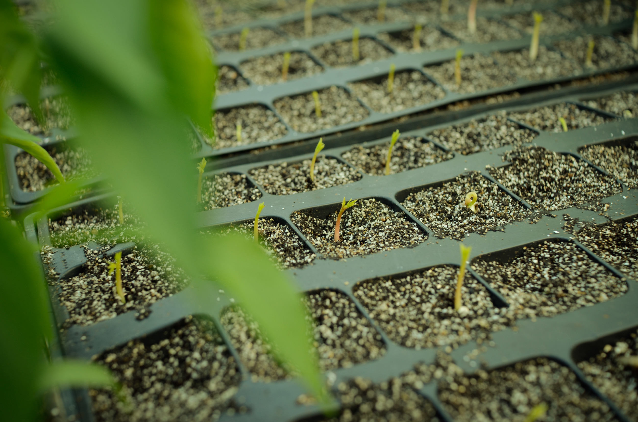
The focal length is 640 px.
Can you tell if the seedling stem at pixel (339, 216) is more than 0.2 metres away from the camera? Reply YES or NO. YES
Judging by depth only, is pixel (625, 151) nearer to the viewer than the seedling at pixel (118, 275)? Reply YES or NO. NO
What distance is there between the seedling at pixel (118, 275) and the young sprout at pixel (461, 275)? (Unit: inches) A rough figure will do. Roughly 5 inches.
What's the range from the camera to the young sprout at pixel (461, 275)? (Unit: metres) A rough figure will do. It's 0.24 metres away.
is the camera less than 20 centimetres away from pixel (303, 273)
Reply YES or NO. NO
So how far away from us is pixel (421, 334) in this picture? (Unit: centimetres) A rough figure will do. 23 centimetres.
